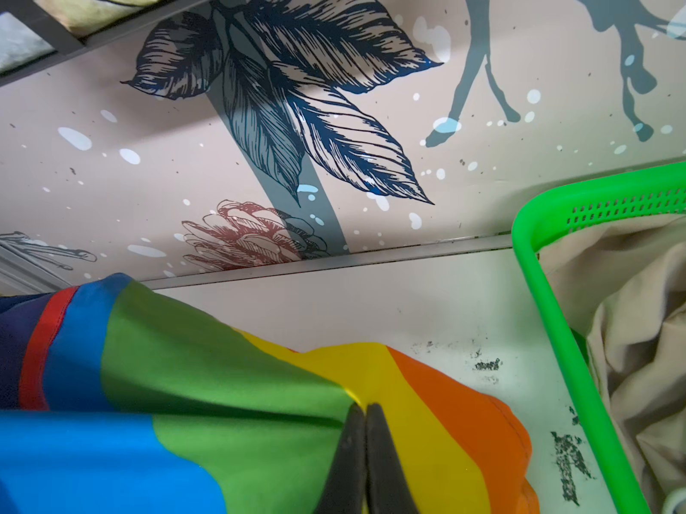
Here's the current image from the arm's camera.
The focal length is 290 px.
Question: What distance is there between the spot at pixel [619, 189] and the spot at pixel [131, 168] (centimetres)? Answer in JSON.
Answer: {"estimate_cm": 57.6}

Question: How far away does the spot at pixel [131, 168] sit from the point where this was shot (centimetres)? Answer in JSON.
Answer: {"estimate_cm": 41.9}

Question: Tell me how far it is between the spot at pixel [103, 69] and the spot at pixel [339, 90]. I need it in centimetres. Answer in JSON.
Answer: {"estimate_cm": 25.1}

Question: What depth does the camera see the spot at pixel [299, 71] at (centimetres)? Answer in JSON.
Answer: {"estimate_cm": 29.8}

Question: depth of the spot at pixel [460, 284]
I need it in centimetres. Answer in JSON.
Answer: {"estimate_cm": 35.6}

Question: What depth would a depth sensor at the camera report for the spot at pixel [619, 189] (centimetres)? Answer in JSON.
Answer: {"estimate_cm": 25.0}

